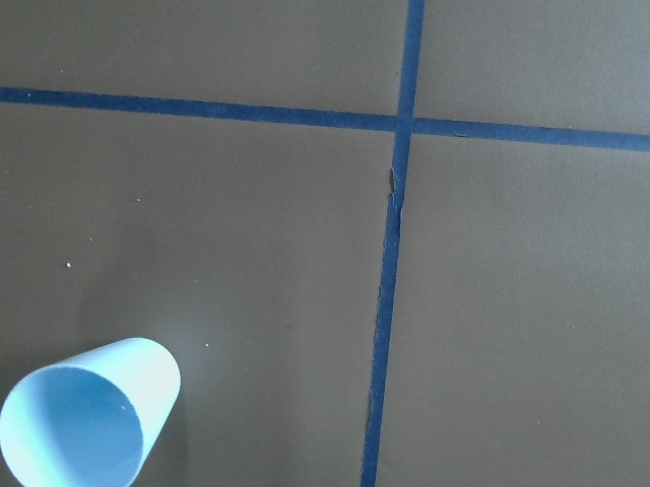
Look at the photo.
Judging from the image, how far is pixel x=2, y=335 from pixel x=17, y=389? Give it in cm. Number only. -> 10.7
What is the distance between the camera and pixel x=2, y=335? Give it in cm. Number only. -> 32.1
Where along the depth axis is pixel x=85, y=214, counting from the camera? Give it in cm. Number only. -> 31.1
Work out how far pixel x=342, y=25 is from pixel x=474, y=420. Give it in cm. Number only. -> 27.1
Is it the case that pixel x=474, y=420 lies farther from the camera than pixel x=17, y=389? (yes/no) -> yes
